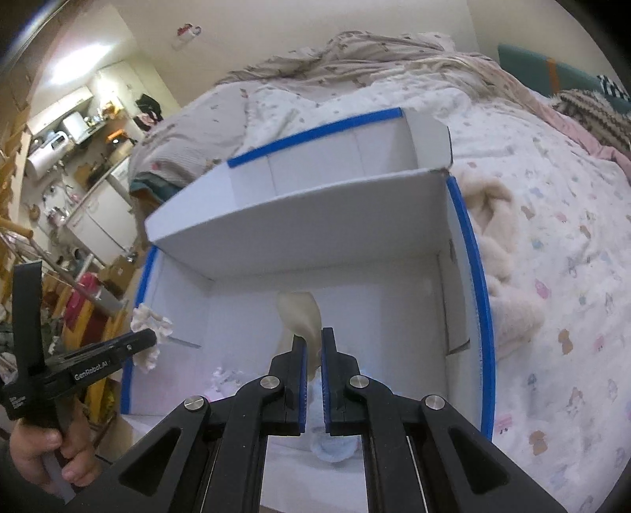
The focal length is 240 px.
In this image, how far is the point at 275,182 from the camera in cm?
41.3

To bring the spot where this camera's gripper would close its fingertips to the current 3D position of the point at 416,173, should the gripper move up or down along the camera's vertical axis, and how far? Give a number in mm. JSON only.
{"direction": "up", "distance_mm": 109}

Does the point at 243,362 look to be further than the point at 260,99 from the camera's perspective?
No

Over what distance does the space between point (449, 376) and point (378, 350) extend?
3.09 inches

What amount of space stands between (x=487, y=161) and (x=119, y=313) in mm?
1860

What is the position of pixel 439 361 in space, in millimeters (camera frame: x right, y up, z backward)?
(122, -85, -202)

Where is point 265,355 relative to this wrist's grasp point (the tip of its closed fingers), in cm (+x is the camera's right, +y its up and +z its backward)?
(-5.9, -6.2, -14.8)

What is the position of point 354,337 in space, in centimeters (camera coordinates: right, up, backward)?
(4.3, -6.7, -24.7)

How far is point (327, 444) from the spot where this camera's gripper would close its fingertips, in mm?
115

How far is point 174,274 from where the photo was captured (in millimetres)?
295

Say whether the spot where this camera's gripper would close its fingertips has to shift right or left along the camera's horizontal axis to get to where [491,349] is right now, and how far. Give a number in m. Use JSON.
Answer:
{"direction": "right", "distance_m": 0.091}

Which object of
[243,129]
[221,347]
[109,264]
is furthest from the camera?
[109,264]

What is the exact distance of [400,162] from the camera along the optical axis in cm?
34.1

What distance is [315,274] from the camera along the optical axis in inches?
11.68

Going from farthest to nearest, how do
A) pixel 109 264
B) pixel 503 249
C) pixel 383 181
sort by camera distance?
pixel 109 264 → pixel 503 249 → pixel 383 181

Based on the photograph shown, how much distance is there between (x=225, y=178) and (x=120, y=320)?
1339mm

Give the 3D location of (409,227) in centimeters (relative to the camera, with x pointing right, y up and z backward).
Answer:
(8.9, 4.2, -21.0)

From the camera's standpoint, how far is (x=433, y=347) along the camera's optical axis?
0.209m

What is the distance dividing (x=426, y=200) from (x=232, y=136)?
69.9cm

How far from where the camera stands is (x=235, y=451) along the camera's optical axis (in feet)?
0.154

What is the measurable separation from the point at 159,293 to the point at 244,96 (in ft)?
3.201

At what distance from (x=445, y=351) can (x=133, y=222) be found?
2996 mm

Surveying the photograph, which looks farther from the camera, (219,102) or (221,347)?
(219,102)

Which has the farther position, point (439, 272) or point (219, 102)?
point (219, 102)

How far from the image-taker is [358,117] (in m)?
0.333

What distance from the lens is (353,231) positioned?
8.81 inches

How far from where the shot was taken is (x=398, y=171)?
347 millimetres
